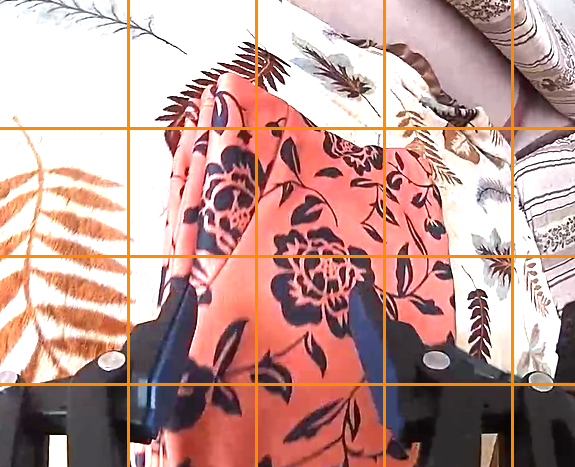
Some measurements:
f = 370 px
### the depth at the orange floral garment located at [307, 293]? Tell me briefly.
That's 20.7 cm.

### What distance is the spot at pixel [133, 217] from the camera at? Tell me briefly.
Roughly 20.2 cm from the viewpoint.

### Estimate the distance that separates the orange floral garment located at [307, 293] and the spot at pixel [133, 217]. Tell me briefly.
Estimated: 10.9 cm.

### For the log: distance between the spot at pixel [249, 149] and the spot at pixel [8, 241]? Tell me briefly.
About 14.8 cm, straight-line.

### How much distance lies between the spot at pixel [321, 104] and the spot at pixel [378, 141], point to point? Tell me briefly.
My estimate is 9.1 cm.

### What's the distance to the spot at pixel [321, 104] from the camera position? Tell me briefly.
The spot at pixel [321, 104] sits about 39.3 cm away.

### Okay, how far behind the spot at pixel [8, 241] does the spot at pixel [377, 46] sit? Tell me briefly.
About 46.2 cm.

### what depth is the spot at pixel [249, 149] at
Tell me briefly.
Around 22.0 cm.

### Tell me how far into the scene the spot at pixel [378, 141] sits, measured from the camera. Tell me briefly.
Somewhere near 43.6 cm.

